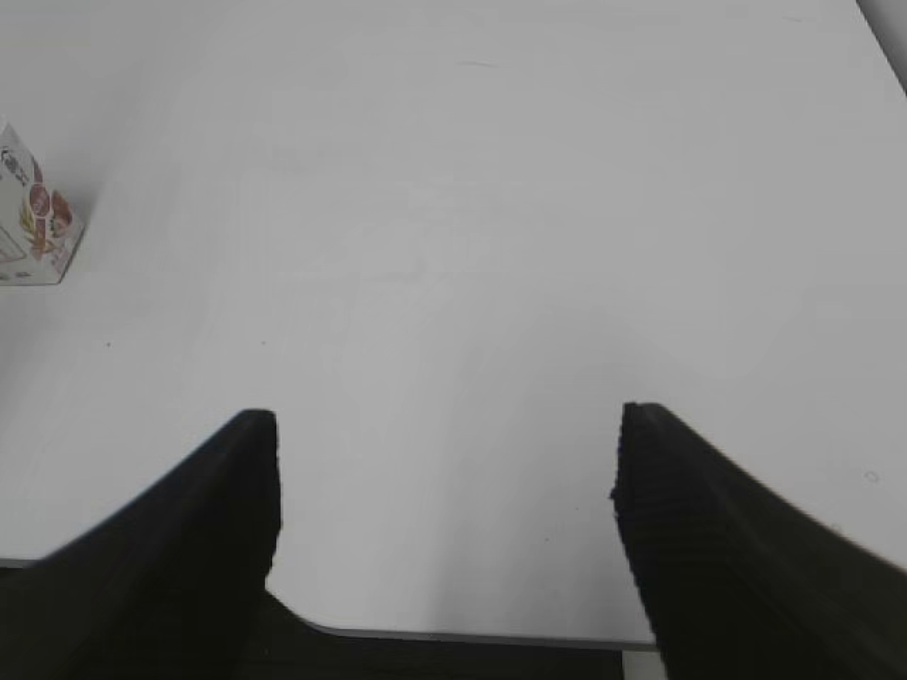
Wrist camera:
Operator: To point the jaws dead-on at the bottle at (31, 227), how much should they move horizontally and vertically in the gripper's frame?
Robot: To center the bottle at (31, 227) on the tool axis, the gripper moves 23.0 cm left and 4.6 cm down.
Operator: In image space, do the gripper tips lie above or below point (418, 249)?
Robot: In the shot, the gripper tips are below point (418, 249).
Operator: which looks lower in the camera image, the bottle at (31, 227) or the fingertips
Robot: In the camera image, the fingertips appear lower than the bottle at (31, 227).
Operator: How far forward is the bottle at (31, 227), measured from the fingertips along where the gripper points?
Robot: The fingertips would come level with the bottle at (31, 227) after a forward move of 28.6 cm.
